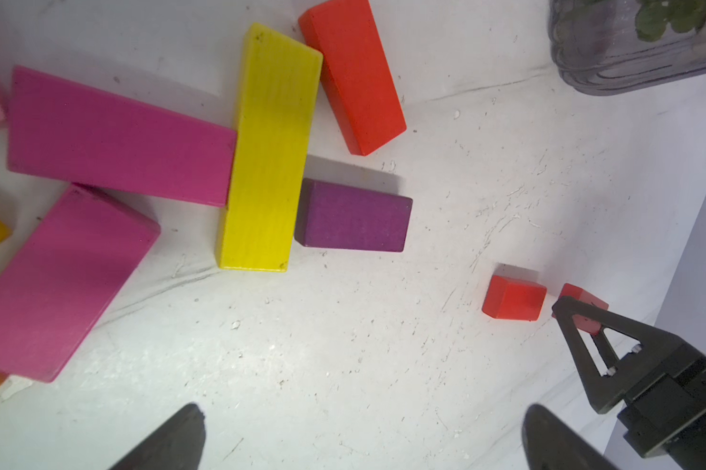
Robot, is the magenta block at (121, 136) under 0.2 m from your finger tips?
Yes.
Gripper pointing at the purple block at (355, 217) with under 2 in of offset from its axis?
Yes.
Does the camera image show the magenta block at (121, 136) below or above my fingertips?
Above.
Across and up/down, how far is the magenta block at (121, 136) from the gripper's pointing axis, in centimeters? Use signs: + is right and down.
(-8, -7)
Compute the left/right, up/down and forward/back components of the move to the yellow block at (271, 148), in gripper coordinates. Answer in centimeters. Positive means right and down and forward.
(-4, -6, 7)
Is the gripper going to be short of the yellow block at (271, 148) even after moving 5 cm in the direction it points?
Yes.
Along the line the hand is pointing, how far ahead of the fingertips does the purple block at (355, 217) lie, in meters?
0.08
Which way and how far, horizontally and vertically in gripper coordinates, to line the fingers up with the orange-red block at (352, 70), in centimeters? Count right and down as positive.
(-1, -9)
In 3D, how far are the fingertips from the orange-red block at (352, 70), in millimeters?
128
